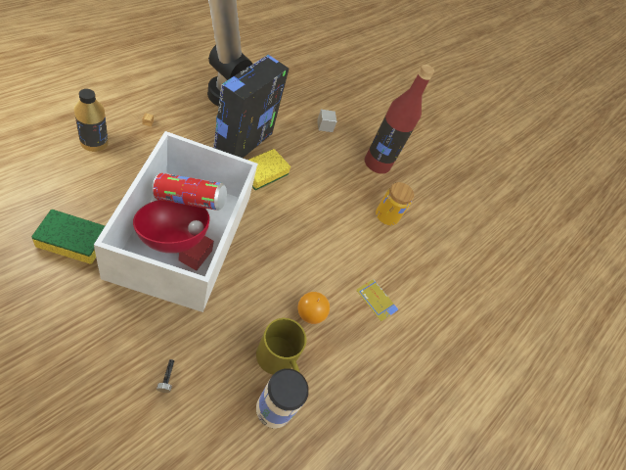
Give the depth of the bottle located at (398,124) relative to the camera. 112.1 cm
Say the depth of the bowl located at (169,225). 96.1 cm
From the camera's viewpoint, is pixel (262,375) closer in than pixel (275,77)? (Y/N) Y
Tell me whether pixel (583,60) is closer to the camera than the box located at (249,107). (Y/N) N
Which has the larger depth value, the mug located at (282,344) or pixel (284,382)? the mug located at (282,344)
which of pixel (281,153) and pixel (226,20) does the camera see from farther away pixel (281,153)
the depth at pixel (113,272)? 86.7 cm
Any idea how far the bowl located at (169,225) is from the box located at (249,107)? 30.2 cm
